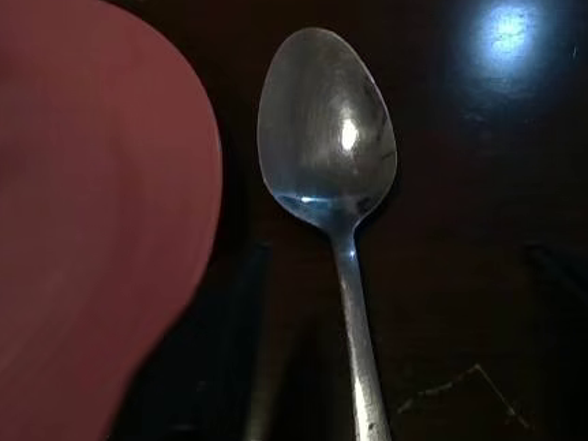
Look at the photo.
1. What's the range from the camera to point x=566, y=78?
17.9 centimeters.
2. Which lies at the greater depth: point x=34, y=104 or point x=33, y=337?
Point x=34, y=104.
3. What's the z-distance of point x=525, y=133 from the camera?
16.9 centimeters.
